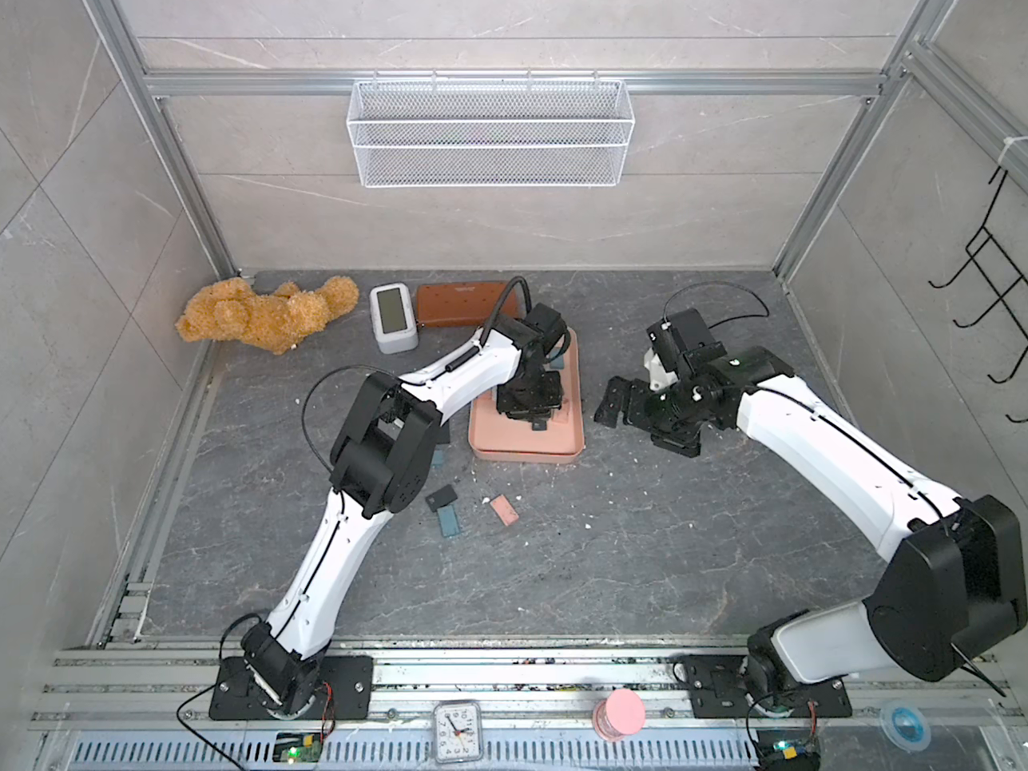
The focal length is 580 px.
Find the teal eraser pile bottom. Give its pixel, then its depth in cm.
(450, 525), 88.7 cm
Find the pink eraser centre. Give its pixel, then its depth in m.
(507, 514), 0.897 m
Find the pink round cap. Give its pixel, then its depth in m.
(621, 714), 0.654 m
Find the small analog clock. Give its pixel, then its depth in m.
(458, 725), 0.712 m
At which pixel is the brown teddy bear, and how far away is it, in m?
(279, 320), 1.008 m
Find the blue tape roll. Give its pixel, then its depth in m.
(905, 726), 0.731 m
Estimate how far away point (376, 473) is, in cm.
60.9
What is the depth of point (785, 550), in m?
0.87
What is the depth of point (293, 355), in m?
1.09
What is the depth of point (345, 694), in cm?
75.2
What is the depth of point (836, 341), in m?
1.12
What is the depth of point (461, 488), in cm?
93.3
